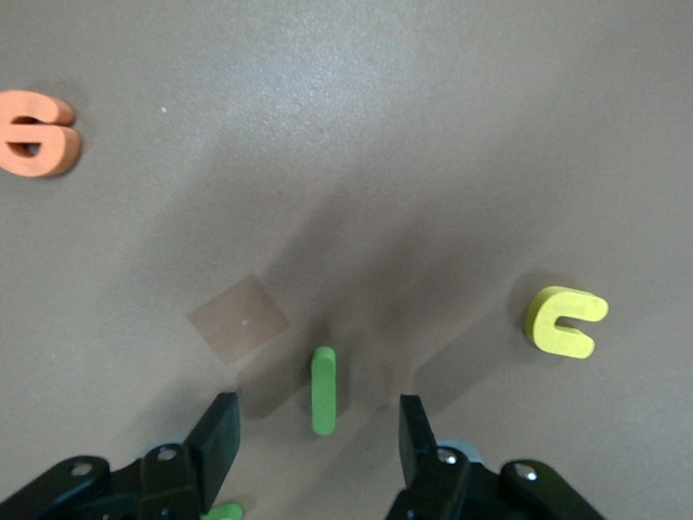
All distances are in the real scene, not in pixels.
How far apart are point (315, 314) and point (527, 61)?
110 mm

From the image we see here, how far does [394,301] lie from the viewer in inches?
5.96

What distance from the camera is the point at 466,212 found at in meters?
0.145

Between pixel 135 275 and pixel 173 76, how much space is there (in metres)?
0.069

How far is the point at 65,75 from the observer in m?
0.133

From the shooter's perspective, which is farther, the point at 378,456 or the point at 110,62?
the point at 378,456

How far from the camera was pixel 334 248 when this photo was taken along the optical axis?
0.147m

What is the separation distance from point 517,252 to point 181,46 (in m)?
0.131

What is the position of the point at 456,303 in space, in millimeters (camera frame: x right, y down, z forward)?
(39, 15, 152)

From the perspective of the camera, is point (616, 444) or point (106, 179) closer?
point (106, 179)

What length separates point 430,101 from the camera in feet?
0.447

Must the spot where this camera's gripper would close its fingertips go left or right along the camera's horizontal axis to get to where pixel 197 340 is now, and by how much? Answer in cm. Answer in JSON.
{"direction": "left", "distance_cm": 4.5}

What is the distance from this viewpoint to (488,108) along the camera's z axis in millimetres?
137

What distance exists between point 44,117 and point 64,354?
0.276ft

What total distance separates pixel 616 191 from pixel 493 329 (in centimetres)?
6.4

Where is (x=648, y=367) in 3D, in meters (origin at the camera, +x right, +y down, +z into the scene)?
(0.114, 0.041, 0.159)

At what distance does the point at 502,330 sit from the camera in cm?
15.5

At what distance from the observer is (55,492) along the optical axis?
9.7cm

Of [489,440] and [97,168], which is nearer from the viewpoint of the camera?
[97,168]

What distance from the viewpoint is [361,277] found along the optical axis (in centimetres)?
14.9

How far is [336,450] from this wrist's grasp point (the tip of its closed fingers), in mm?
16

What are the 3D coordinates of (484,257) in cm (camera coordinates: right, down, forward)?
(4.8, -0.2, 14.8)

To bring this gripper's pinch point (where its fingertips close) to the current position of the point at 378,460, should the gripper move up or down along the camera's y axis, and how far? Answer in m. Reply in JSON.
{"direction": "down", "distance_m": 0.020}

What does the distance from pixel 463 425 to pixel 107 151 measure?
16.3 centimetres

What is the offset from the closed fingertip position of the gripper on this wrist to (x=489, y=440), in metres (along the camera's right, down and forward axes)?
(0.066, 0.011, 0.001)
